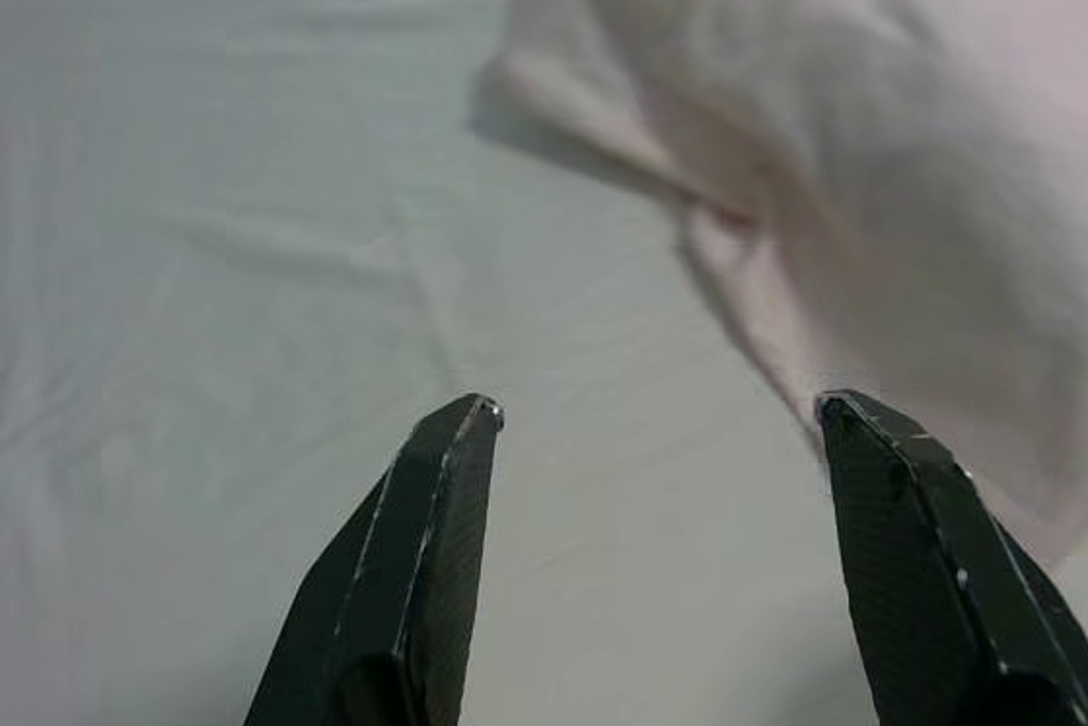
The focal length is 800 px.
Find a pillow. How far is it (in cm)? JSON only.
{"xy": [907, 232], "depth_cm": 34.7}
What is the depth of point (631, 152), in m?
0.468
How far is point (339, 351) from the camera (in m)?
0.464
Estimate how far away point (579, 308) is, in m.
0.453
